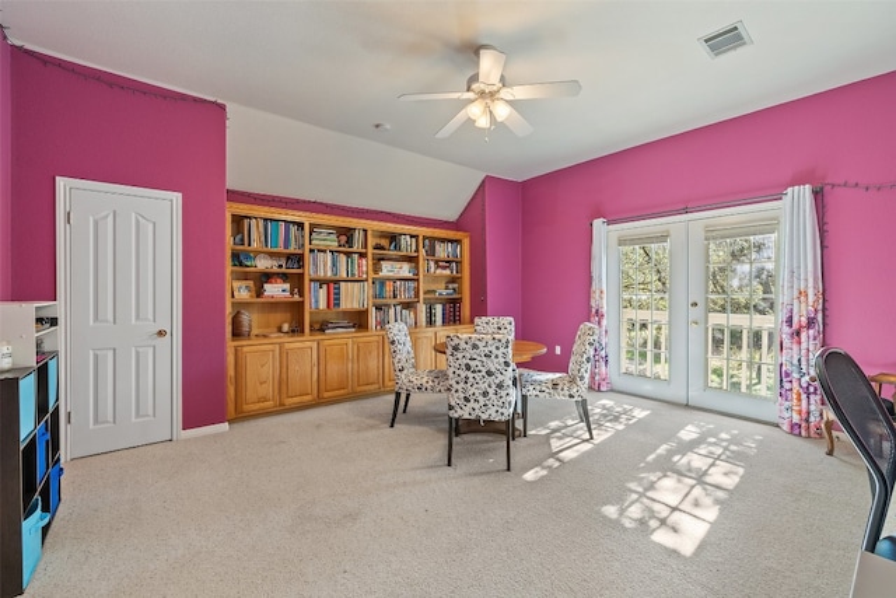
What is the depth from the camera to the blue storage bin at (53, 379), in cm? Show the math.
Edges: (52, 357), (53, 406)
Actual size across the line of sight ≈ 27.7 cm
Apparent size = √((53 − 52)² + (406 − 357)²) = 49 px
Focal length ≈ 400 px
Depth = focal length × actual size ÷ apparent size = 400 × 27.7 ÷ 49 = 226.1 cm
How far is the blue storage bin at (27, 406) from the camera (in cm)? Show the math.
Edges: (27, 373), (27, 436)
Actual size across the line of sight ≈ 28.1 cm
Apparent size = 436 − 373 = 63 px
Depth = focal length × actual size ÷ apparent size = 400 × 28.1 ÷ 63 = 178.4 cm
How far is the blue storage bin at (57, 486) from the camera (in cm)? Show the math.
Edges: (60, 463), (54, 517)
Actual size across the line of sight ≈ 29.4 cm
Apparent size = √((60 − 54)² + (517 − 463)²) = 54 px
Depth = focal length × actual size ÷ apparent size = 400 × 29.4 ÷ 54 = 217.8 cm
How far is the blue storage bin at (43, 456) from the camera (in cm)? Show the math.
Edges: (43, 422), (42, 480)
Actual size across the line of sight ≈ 29.1 cm
Apparent size = √((43 − 42)² + (480 − 422)²) = 58 px
Depth = focal length × actual size ÷ apparent size = 400 × 29.1 ÷ 58 = 200.7 cm
